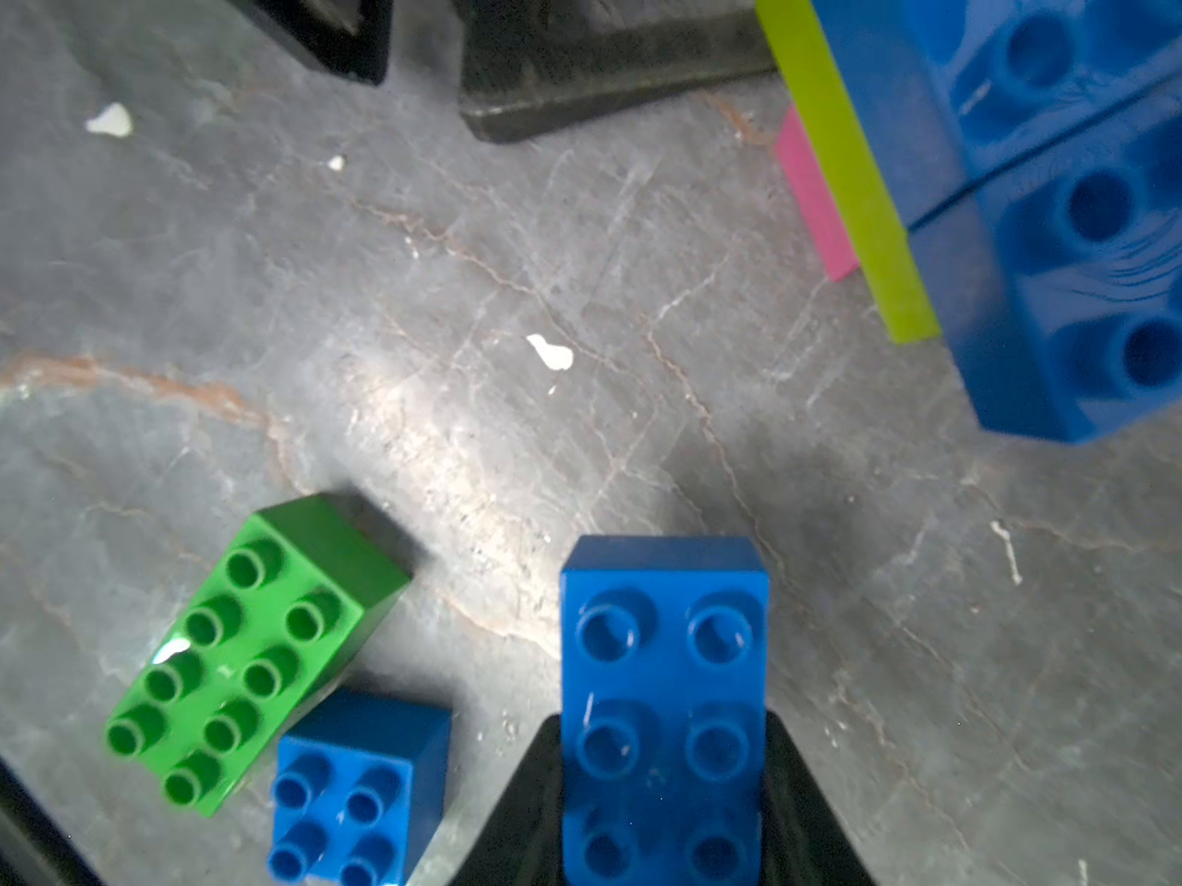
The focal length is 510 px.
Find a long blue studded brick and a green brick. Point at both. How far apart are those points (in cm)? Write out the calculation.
Long blue studded brick: pixel (662, 723), depth ≈ 7.7 cm
Green brick: pixel (300, 591), depth ≈ 11.1 cm
Offset across the image ≈ 8.0 cm
Depth offset = 11.1 − 7.7 = 3.4 cm
Total distance = √(offset across the image² + depth offset²) = √(8.0² + 3.4²) = 8.7 cm
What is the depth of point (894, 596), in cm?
12.2
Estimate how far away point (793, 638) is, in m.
0.124
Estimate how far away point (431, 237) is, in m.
0.119
